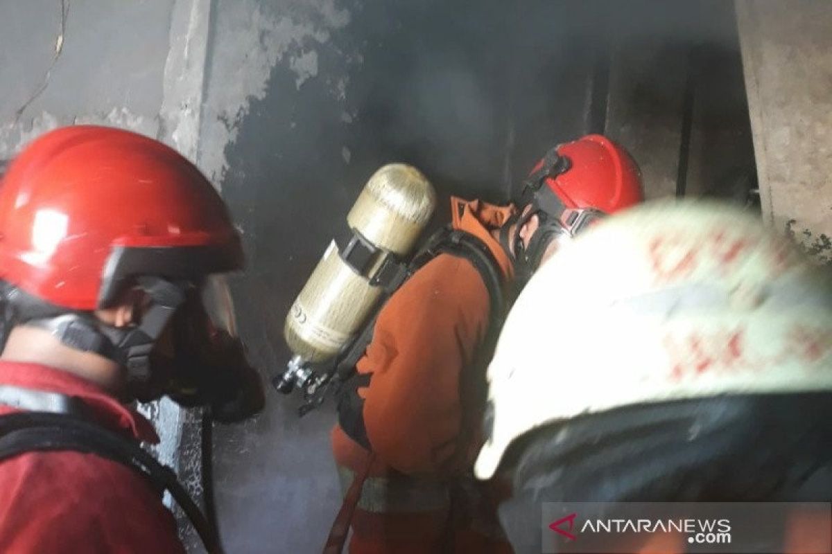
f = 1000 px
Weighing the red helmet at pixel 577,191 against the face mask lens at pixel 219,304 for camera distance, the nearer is the face mask lens.
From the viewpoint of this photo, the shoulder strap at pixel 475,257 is 198 centimeters away.
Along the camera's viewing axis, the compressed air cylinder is 215 centimeters out.
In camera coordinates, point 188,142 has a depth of 219 centimeters.
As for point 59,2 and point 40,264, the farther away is point 59,2.
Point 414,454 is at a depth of 190 centimeters.
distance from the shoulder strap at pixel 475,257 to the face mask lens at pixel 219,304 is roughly 57 centimeters
